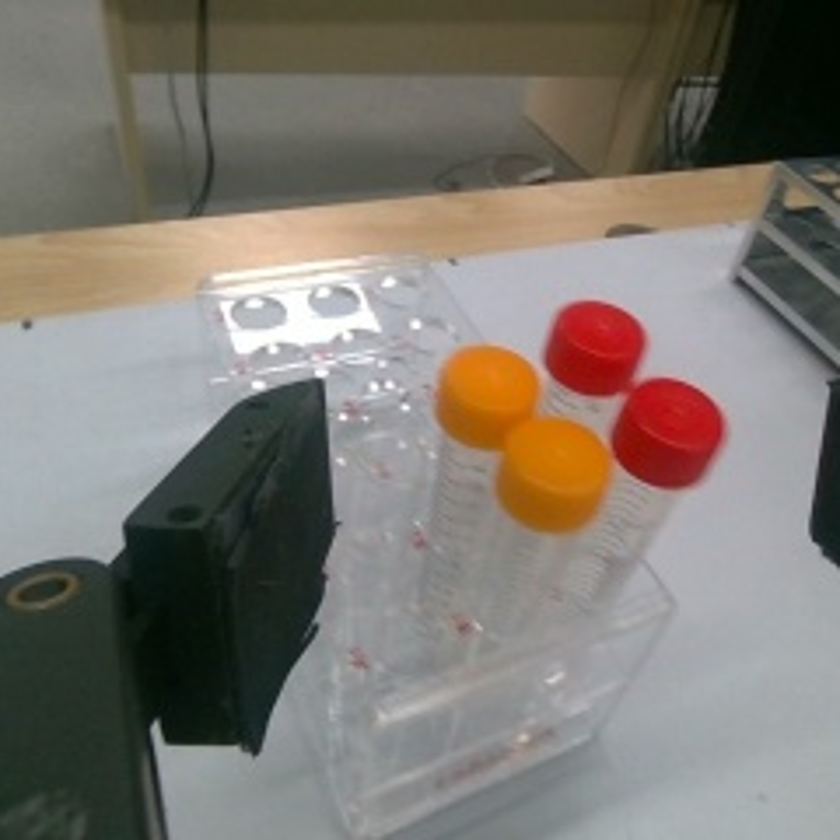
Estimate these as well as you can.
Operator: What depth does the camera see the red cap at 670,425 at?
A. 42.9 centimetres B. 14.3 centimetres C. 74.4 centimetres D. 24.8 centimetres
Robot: B
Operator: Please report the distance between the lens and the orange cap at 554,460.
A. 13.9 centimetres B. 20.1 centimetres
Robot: A
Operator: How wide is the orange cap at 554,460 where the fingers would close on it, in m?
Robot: 0.020 metres
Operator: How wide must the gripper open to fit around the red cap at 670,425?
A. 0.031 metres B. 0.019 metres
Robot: B
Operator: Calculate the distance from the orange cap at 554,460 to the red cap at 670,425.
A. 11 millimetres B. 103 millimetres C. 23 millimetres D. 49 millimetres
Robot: C
